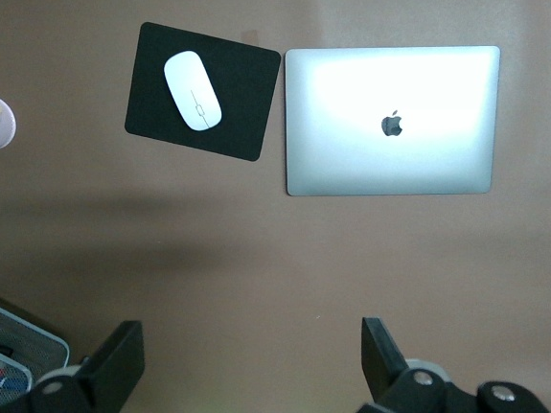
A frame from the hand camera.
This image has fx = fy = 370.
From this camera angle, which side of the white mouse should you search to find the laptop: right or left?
Right
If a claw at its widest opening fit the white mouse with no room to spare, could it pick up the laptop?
No
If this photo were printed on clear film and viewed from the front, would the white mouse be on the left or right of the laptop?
Left
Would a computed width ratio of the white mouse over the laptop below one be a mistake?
No
